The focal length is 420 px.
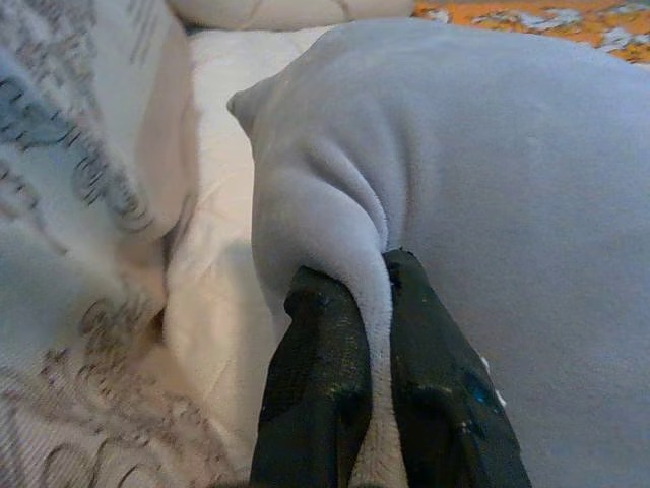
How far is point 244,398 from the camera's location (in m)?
0.326

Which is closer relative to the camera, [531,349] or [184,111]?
[531,349]

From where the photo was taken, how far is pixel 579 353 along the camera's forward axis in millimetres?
88

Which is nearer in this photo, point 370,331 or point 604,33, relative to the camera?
point 370,331

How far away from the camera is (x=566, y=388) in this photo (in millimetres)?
87

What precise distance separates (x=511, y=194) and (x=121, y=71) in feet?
1.447

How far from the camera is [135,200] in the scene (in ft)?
1.103

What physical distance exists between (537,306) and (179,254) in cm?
41.1

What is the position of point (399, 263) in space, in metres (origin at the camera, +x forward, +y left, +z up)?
(0.081, -0.014, -0.003)

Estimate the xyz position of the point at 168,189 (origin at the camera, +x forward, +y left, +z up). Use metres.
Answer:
(0.477, 0.181, 0.067)

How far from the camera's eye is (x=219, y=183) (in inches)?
21.31

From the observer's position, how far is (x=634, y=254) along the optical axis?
92 millimetres

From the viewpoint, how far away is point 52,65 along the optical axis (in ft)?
0.864

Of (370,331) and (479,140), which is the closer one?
(370,331)

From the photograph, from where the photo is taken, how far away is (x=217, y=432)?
0.309 m

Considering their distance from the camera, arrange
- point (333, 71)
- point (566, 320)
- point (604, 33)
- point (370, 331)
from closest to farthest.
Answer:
point (370, 331) < point (566, 320) < point (333, 71) < point (604, 33)

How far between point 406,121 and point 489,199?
3.2 cm

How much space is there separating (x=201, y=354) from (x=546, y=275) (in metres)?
0.315

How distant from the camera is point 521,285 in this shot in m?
0.096

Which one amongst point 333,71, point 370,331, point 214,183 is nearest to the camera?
point 370,331

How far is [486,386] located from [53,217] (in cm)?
22.6

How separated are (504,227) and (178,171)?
0.501 m

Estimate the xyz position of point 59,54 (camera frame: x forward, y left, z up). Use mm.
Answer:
(281, 180, 131)
